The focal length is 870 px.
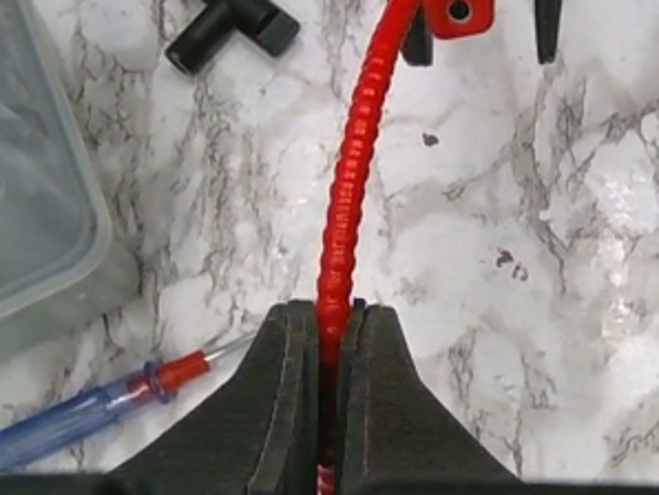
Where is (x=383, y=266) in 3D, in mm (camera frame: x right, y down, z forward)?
(30, 10, 469)

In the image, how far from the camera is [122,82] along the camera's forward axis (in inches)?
20.03

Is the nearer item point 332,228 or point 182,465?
point 182,465

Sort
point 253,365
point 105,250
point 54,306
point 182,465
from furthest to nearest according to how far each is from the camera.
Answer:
1. point 54,306
2. point 105,250
3. point 253,365
4. point 182,465

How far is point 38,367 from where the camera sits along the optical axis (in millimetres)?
468

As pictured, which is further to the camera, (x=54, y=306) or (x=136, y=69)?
(x=136, y=69)

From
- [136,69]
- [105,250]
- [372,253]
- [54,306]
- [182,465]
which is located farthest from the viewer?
[136,69]

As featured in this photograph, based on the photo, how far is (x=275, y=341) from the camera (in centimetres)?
12.2

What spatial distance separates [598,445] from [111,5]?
373 mm

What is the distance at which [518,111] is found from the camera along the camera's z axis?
0.49 meters

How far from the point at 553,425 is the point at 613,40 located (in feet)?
0.74

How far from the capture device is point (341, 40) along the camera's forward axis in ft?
1.66

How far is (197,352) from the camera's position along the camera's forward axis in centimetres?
45.2

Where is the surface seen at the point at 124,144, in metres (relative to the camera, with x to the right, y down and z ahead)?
(-0.116, -0.059, 0.498)

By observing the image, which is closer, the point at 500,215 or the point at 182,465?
the point at 182,465

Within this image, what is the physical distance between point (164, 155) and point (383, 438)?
0.42 metres

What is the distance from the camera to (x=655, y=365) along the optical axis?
1.457ft

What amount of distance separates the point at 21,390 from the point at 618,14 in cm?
39.5

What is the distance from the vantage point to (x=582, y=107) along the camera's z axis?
48.5 cm

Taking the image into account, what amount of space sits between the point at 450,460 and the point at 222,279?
39.8cm

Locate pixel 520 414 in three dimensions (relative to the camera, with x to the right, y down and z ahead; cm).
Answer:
(9.9, 8.5, 44.4)

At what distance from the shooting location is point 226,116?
49.8 cm

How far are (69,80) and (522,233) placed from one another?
276mm
